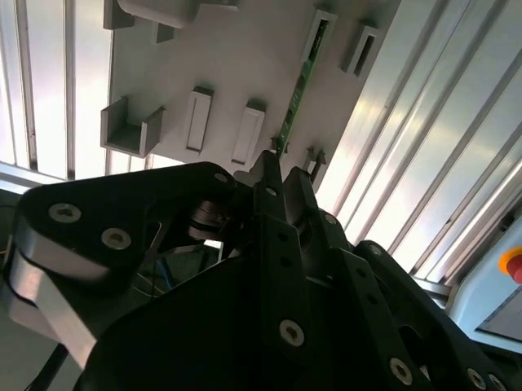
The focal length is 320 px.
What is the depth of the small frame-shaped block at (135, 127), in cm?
26.1
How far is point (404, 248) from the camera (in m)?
0.361
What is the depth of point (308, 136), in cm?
29.3
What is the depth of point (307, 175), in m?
0.156
